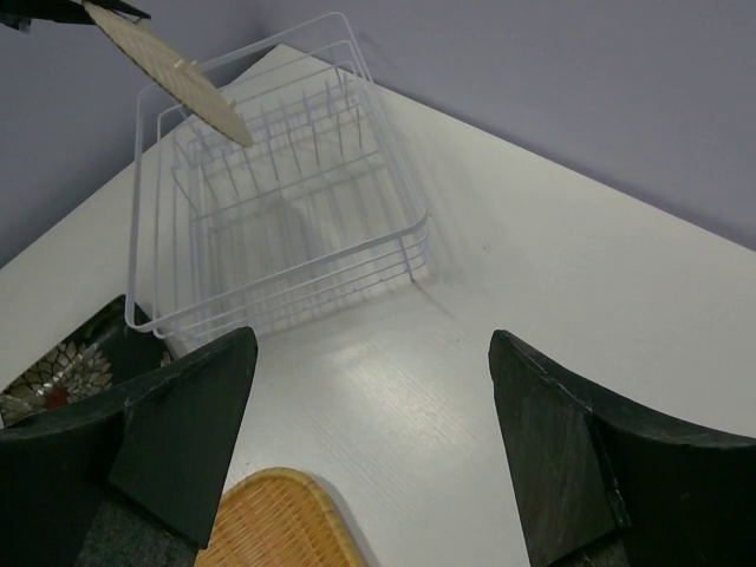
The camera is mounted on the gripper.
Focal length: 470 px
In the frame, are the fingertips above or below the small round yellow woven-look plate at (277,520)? above
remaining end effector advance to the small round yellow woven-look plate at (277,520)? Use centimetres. about 1.8 cm
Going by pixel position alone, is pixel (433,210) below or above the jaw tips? above
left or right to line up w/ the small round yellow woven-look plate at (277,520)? left
